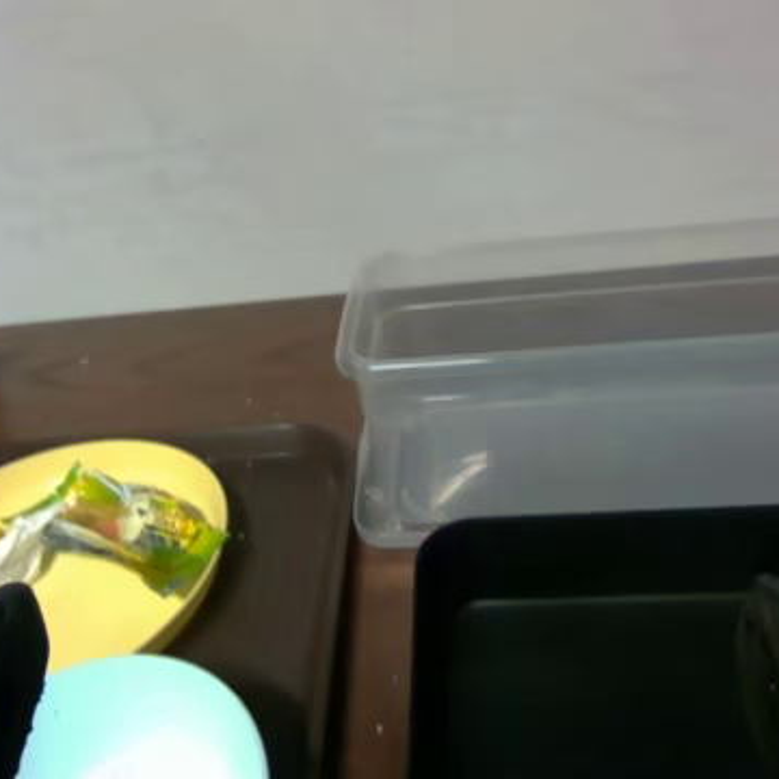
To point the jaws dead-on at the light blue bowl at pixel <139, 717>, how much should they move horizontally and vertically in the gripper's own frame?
Just 3.3 in to the left and 5.4 in down.
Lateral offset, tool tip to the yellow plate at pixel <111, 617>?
From here, 4.8 in to the left.
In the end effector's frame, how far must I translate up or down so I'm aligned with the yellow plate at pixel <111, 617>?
The up/down move of the end effector in its own frame that lines it up with the yellow plate at pixel <111, 617> is 6.2 in down.
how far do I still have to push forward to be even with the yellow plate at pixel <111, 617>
Around 6.8 in forward.
